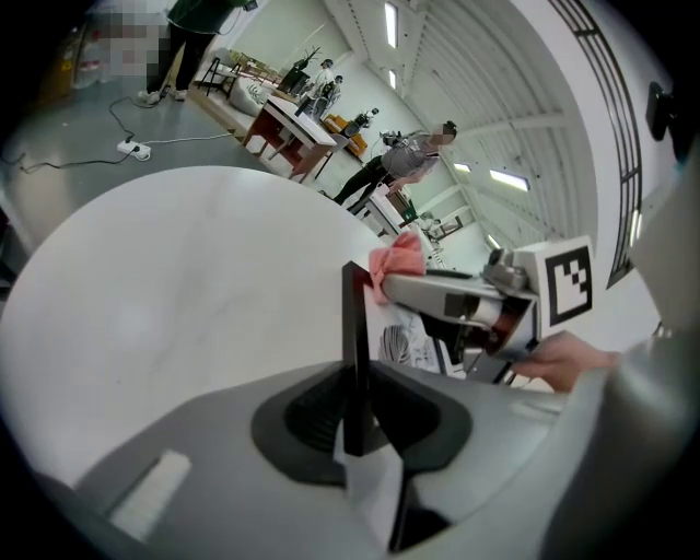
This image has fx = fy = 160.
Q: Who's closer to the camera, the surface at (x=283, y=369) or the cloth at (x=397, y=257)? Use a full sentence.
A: Measured from the camera, the closer of the surface at (x=283, y=369) and the cloth at (x=397, y=257) is the surface at (x=283, y=369).
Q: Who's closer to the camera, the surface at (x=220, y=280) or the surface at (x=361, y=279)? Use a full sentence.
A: Measured from the camera, the closer of the surface at (x=220, y=280) and the surface at (x=361, y=279) is the surface at (x=220, y=280).
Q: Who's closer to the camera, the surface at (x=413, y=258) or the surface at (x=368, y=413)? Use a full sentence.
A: Measured from the camera, the closer of the surface at (x=413, y=258) and the surface at (x=368, y=413) is the surface at (x=368, y=413).
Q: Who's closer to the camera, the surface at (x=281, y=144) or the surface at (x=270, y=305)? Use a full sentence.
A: Measured from the camera, the closer of the surface at (x=281, y=144) and the surface at (x=270, y=305) is the surface at (x=270, y=305).
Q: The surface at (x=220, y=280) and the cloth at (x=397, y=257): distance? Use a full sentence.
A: As the crow flies, the surface at (x=220, y=280) to the cloth at (x=397, y=257) is 13.8 centimeters.
